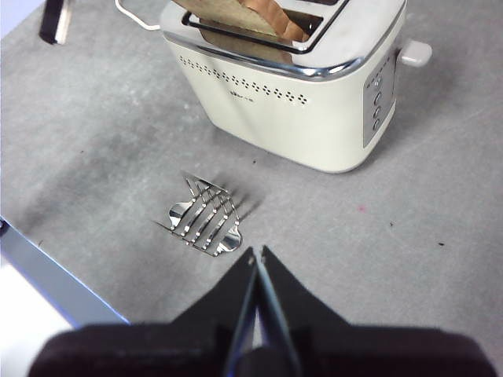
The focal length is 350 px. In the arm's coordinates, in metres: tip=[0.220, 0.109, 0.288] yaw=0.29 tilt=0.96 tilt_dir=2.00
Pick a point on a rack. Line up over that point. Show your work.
Rack: pixel (207, 217)
Where the gripper would land: (310, 369)
Offset right in the image ≈ -0.122 m
Offset up in the image ≈ 0.181 m
Image right, in the arm's axes = (cos(yaw), sin(yaw)) = (cos(0.29), sin(0.29)) = (0.958, 0.286)
Image up, in the arm's axes = (-sin(yaw), cos(yaw)) = (-0.286, 0.958)
Move = offset right × image right + offset up × image up = -0.122 × (0.958, 0.286) + 0.181 × (-0.286, 0.958) = (-0.169, 0.139) m
Target = tip + move = (0.220, 0.109) + (-0.169, 0.139) = (0.051, 0.248) m
Length of the move = √((-0.169)² + 0.139²) = 0.219 m
Lined up before moving (within 0.02 m)? 0.219 ≥ 0.02, so no
